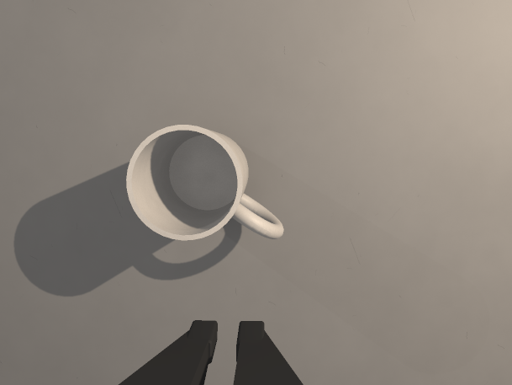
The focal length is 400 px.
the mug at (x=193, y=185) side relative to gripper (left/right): left
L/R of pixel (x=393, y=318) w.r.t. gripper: right
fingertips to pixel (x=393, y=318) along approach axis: 201 millimetres
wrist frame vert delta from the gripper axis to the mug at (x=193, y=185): up: 33 millimetres
